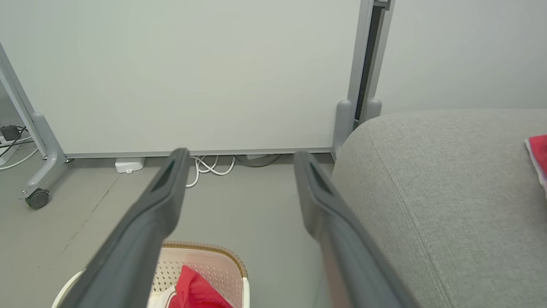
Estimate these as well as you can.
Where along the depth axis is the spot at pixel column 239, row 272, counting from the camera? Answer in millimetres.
about 439 mm
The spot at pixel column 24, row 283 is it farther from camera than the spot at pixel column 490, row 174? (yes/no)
yes
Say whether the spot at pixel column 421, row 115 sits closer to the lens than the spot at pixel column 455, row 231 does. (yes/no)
no
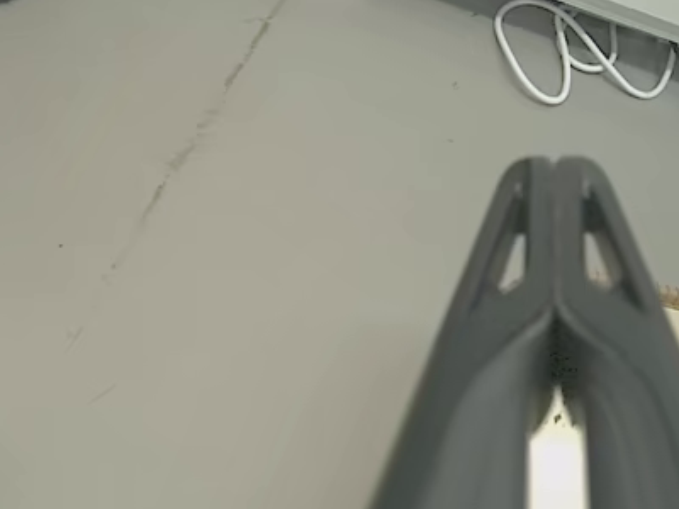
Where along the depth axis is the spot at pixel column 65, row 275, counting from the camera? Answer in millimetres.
about 590 mm
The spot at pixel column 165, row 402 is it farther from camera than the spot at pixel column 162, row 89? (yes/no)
no
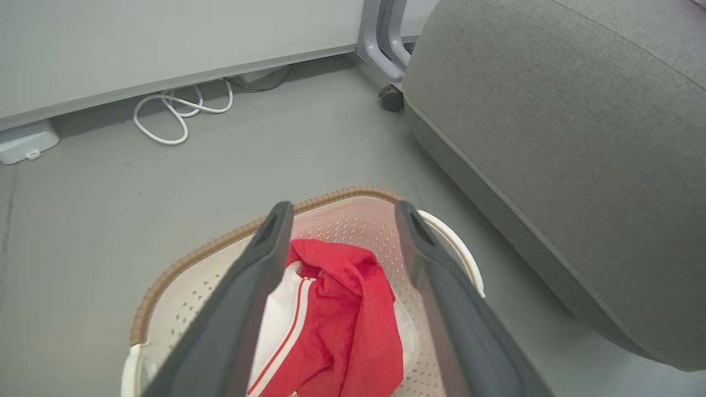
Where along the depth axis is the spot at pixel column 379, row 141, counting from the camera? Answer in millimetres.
about 587 mm
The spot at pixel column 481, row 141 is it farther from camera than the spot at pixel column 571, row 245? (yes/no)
yes
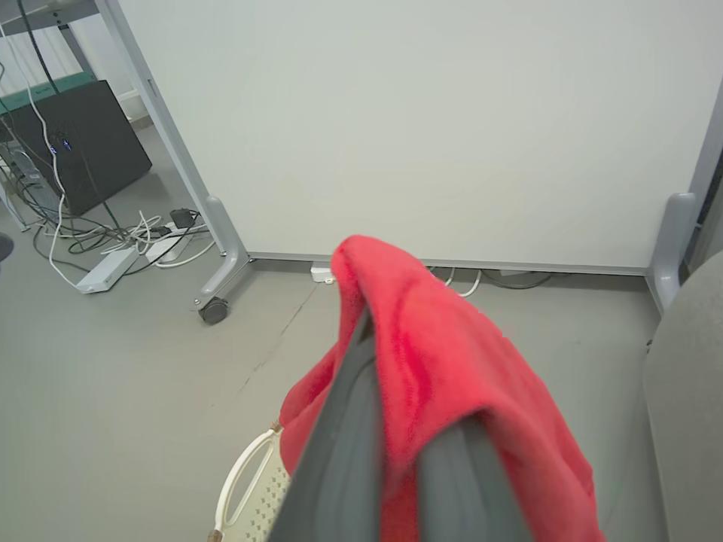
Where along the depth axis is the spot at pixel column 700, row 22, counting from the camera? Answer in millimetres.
about 393 mm
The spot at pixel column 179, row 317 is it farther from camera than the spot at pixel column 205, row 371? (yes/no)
yes
